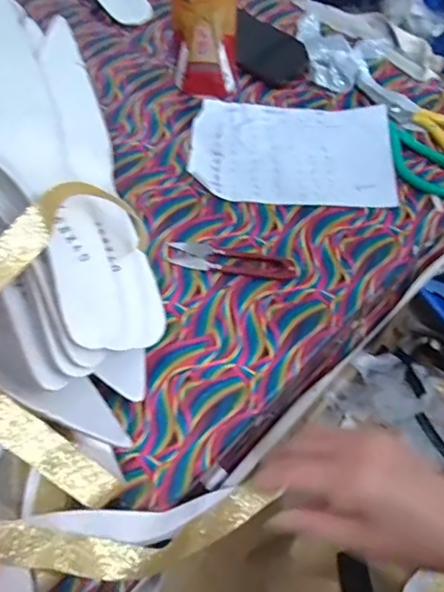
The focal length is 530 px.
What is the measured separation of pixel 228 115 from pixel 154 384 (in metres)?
0.310

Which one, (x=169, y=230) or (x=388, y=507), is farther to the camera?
(x=169, y=230)

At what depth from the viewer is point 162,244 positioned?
49.7 cm

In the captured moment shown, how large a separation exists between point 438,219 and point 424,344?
2.292 feet

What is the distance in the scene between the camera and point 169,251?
49.2 cm

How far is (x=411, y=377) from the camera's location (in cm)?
112.2

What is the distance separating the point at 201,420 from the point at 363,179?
295 millimetres

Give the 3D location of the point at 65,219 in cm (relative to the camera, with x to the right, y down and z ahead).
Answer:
(-11.1, -5.4, 37.3)

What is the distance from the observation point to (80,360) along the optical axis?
0.354m

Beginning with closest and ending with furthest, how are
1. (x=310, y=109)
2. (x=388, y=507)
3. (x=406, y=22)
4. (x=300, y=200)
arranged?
(x=388, y=507) → (x=300, y=200) → (x=310, y=109) → (x=406, y=22)

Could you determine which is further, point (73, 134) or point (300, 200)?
point (300, 200)

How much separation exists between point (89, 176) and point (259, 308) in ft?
0.593

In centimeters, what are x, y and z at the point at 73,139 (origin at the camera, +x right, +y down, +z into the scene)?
(-11.9, -12.6, 41.8)

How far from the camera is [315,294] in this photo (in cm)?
46.9

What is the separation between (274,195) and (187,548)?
0.329 meters

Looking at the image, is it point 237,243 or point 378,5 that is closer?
point 237,243

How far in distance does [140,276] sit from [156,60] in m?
0.338

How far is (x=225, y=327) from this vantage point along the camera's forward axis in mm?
456

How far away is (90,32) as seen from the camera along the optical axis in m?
0.647

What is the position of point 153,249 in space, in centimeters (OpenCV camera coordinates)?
(-6.4, -4.4, 49.4)

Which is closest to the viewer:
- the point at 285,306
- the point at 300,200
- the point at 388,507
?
the point at 388,507

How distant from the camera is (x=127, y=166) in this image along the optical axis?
1.777ft

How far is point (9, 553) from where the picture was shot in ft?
1.124
